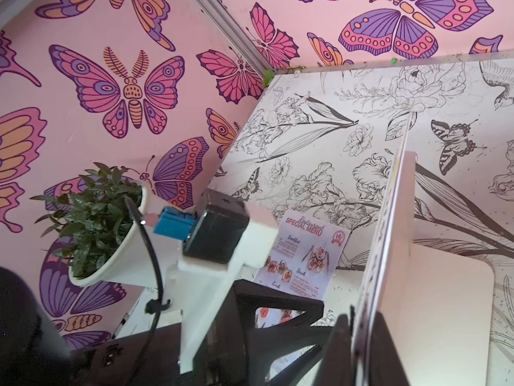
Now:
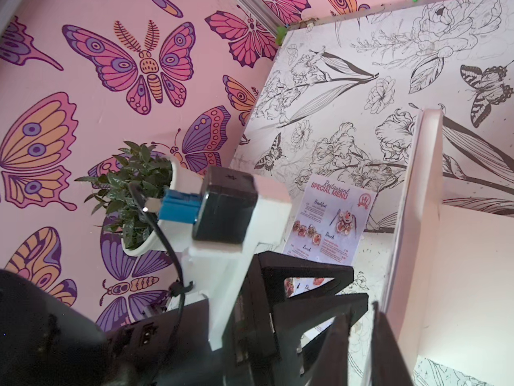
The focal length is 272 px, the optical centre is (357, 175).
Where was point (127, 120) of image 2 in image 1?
[100, 142]
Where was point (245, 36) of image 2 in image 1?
[234, 75]
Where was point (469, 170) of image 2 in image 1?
[437, 213]
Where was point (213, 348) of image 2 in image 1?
[182, 371]
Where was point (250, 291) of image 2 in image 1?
[225, 315]
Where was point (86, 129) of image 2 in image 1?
[52, 147]
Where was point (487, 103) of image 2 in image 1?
[453, 154]
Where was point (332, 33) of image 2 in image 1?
[317, 81]
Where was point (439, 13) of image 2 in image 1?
[414, 75]
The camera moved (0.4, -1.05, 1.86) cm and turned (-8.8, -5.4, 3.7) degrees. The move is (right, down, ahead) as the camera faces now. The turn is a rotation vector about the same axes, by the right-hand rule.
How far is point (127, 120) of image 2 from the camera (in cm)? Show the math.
Match in image 1: (100, 142)
Lens distortion: small
Corrected for the turn = (100, 142) rotated by (8.8, 5.4, -3.7) degrees = (136, 118)
Disparity in x = 136 - 127 = 9 px, too small to triangulate
Depth by eye ≈ 55.5 cm
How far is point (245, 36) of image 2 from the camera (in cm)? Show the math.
Match in image 1: (234, 75)
Lens distortion: small, but non-square pixels can throw off triangulation
Depth by eye ≈ 71.1 cm
